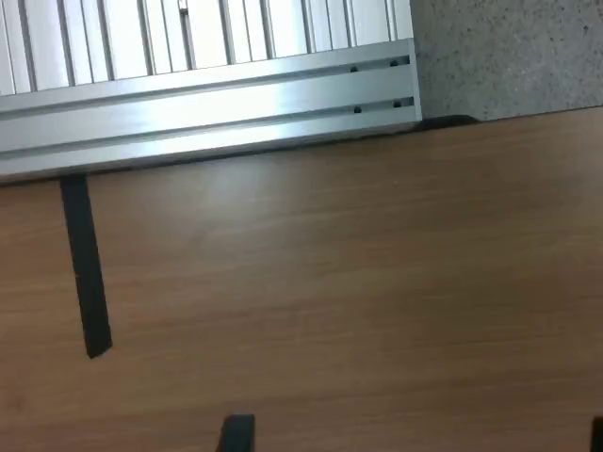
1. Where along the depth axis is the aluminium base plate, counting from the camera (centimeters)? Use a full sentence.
The photo places the aluminium base plate at a depth of 46.0 cm.
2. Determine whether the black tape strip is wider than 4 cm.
No.
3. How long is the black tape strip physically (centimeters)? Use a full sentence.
The longest visible dimension of the black tape strip is 15.9 cm.
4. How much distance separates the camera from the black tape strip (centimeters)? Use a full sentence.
From where the picture was taken, the black tape strip is about 50.6 cm away.
